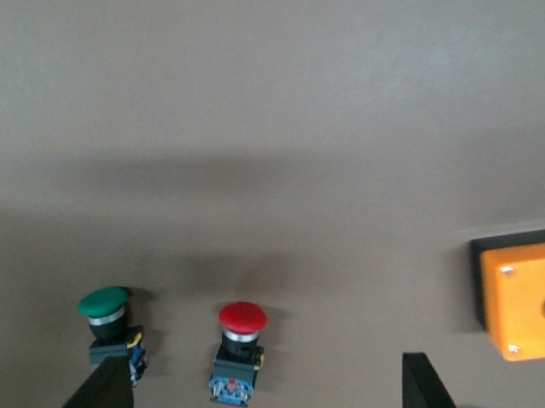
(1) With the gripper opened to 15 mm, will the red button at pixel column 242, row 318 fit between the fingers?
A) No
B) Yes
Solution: A) No
